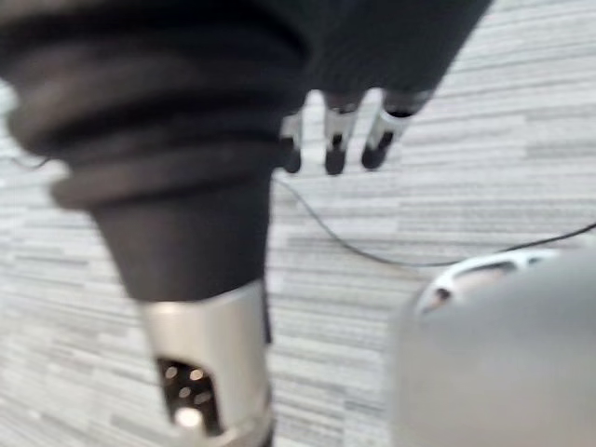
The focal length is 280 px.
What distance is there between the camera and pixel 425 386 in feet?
0.73

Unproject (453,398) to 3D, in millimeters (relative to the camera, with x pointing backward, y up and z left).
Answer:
(-196, -115, -115)

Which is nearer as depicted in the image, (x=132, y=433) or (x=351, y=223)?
(x=351, y=223)

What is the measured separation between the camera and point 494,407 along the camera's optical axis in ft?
0.57

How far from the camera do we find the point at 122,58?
3.9 cm

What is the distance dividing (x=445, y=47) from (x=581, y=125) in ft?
2.24

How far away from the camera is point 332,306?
0.62 meters

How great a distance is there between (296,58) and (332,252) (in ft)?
1.98

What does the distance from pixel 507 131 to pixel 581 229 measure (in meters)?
0.22

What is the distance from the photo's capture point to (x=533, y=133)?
20.86 inches

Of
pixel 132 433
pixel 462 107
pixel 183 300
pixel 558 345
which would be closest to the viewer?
pixel 183 300

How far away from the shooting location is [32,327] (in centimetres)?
97.8

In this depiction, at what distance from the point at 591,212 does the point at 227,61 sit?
2.237 ft

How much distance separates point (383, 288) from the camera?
58.3cm

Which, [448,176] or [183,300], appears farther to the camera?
[448,176]

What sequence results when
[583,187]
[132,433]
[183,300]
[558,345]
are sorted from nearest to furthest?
[183,300]
[558,345]
[583,187]
[132,433]

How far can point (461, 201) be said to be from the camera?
0.56 metres

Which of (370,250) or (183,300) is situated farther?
(370,250)

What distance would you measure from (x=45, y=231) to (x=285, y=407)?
43.10 inches

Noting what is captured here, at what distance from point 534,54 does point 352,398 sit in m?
0.79

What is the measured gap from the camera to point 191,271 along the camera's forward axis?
5.3cm

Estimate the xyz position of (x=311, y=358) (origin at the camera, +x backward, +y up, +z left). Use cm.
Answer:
(-61.3, -27.1, -4.8)

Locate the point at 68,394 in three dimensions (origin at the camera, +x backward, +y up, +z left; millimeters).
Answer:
(-842, -486, 671)
